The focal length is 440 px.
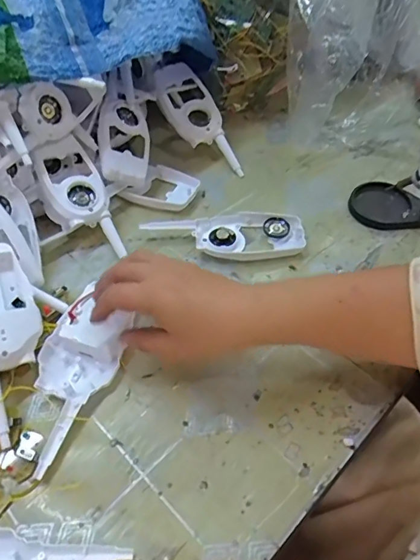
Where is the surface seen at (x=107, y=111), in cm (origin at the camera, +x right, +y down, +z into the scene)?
(-11.8, -19.2, 50.8)

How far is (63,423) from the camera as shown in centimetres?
34.4

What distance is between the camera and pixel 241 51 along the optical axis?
21.57 inches

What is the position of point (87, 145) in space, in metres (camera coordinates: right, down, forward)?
(-0.134, -0.148, 0.487)

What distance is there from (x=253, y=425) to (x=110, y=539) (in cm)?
12.8

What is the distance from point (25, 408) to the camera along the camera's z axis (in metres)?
0.358

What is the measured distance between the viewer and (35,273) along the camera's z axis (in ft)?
1.364

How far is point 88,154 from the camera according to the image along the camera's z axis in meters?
0.483

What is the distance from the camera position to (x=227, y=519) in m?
0.309

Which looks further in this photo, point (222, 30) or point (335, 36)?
point (222, 30)

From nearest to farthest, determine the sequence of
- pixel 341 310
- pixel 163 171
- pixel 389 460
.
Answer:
pixel 341 310, pixel 389 460, pixel 163 171

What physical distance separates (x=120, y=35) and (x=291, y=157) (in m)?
0.239

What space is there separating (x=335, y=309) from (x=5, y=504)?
27.1 centimetres

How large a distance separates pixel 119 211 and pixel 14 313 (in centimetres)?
18.8

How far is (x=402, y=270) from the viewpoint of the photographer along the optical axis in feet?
1.026

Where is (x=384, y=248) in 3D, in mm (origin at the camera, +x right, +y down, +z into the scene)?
(178, -32, 454)

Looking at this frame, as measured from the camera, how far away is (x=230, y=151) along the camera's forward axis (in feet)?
1.777

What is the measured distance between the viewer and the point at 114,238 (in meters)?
0.459

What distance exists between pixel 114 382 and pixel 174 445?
0.251ft

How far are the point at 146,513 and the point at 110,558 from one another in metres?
0.035

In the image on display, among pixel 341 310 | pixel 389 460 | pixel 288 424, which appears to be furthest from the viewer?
pixel 389 460

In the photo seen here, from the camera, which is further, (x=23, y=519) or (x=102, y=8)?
(x=102, y=8)
